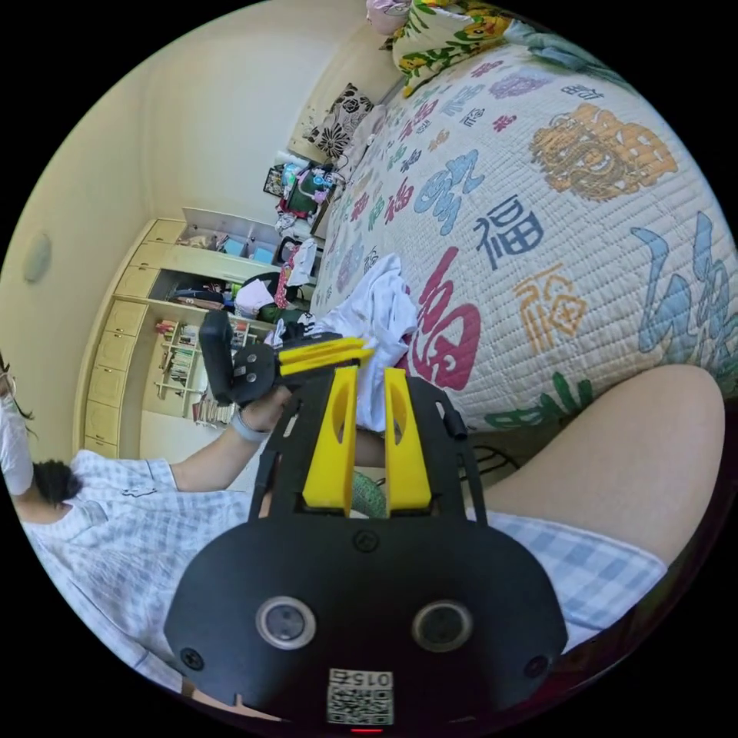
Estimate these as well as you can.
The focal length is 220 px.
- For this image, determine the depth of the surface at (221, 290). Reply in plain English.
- From the lens, the surface at (221, 290) is about 233.2cm away.
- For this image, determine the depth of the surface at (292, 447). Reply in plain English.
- From the lens, the surface at (292, 447) is about 7.4cm away.
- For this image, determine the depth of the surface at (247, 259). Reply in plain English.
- From the lens, the surface at (247, 259) is about 240.0cm away.
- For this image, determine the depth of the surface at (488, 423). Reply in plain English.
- From the lens, the surface at (488, 423) is about 25.1cm away.
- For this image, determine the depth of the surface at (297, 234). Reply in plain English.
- From the lens, the surface at (297, 234) is about 197.9cm away.
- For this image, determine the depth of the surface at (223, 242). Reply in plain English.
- From the lens, the surface at (223, 242) is about 234.4cm away.
